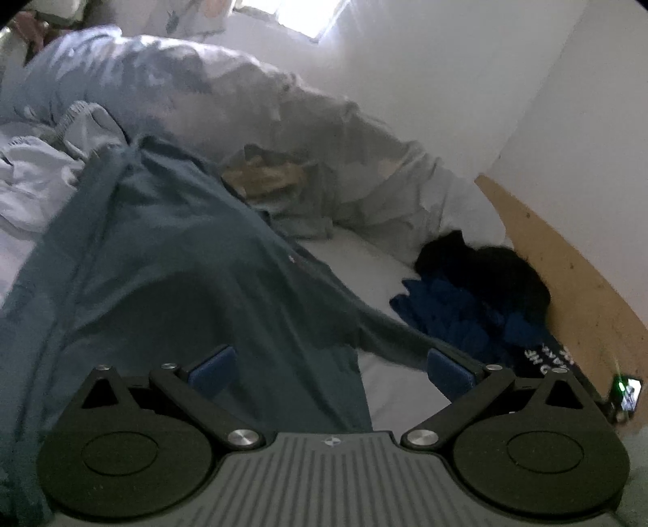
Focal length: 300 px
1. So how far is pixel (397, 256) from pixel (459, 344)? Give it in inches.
12.8 in
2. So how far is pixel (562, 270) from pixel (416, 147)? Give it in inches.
27.9 in
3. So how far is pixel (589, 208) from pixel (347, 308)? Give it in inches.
43.2 in
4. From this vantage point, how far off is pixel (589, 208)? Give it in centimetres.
85.8 cm
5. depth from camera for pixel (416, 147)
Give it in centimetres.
87.7 cm
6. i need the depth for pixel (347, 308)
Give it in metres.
0.487 m
